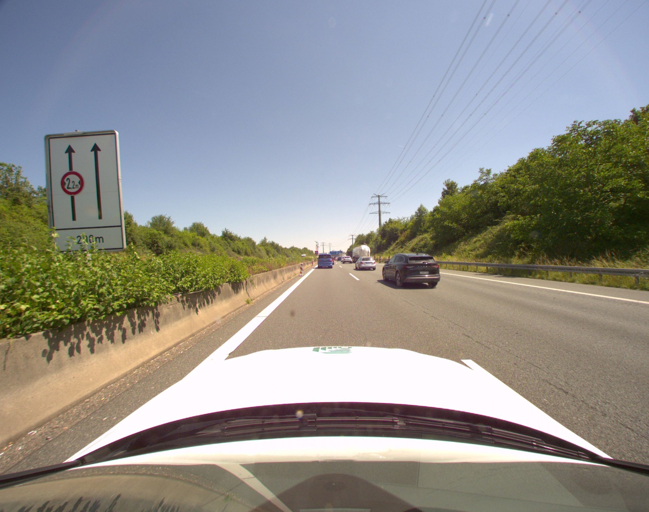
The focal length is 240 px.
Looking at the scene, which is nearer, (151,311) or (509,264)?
(151,311)

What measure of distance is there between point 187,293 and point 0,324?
256 centimetres

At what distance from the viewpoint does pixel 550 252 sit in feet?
59.5

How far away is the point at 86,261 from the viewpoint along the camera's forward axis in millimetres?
25457

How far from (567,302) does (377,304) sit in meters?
5.59

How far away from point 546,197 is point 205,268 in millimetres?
20843

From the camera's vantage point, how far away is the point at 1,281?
233 cm

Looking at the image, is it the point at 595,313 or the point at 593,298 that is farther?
the point at 593,298

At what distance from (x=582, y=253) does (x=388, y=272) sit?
13.6m

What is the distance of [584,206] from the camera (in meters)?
15.7

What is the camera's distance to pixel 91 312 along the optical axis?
9.23 feet

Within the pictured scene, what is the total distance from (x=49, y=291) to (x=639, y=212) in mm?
25786

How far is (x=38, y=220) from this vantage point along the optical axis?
2276 cm

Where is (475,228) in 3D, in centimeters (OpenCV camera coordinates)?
(2022, -361, 3359)

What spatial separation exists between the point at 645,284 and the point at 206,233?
218 feet

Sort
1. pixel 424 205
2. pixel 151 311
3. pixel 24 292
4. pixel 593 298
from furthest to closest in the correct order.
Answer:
pixel 424 205 > pixel 593 298 > pixel 151 311 > pixel 24 292

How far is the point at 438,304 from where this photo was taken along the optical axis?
7268 millimetres

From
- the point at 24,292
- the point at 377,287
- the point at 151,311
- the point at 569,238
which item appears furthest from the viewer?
the point at 569,238

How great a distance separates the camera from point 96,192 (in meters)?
4.19

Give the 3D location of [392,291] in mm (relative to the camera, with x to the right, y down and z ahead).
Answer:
(2646, 1512, 10069)

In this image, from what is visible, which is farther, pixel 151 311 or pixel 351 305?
pixel 351 305

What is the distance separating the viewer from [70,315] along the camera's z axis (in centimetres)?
256

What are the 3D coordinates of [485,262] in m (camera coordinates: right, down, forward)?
(14.64, 0.72, 22.67)
